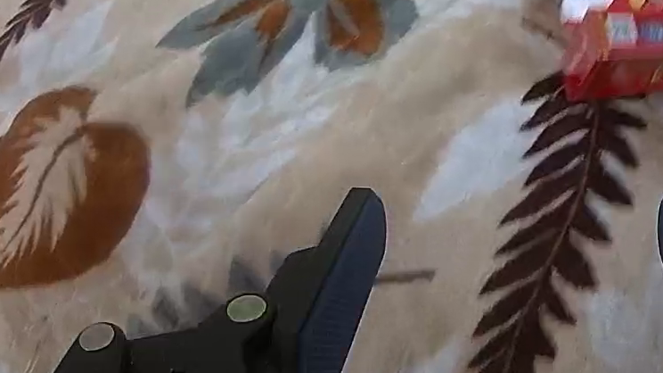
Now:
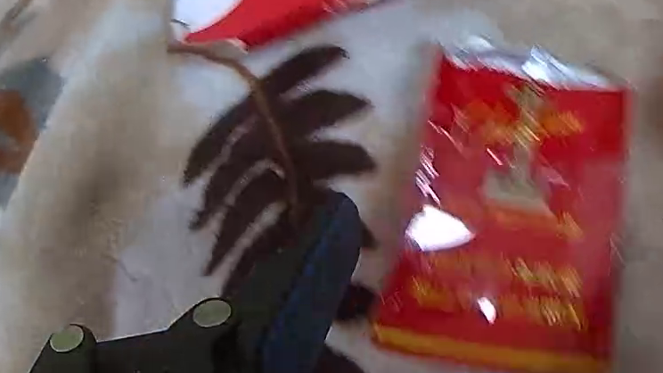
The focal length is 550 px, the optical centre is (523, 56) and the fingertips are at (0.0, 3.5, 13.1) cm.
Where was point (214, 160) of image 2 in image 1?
[546, 95]
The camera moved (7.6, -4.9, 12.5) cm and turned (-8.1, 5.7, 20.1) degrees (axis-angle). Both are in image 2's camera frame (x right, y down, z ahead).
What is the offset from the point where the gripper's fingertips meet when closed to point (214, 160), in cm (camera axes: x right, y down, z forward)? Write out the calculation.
Same point in image 1: (546, 95)
Lens distortion: too large to triangulate
Depth by eye ≈ 14.2 cm
Right of the camera ≈ -9.1 cm
Down from the camera ≈ 3.1 cm
From the fingertips = (right, down, depth) - fingertips = (-9.1, 3.1, 14.2) - (0.0, 3.5, 13.1) = (-9.1, -0.4, 1.1) cm
Between the fingers? no
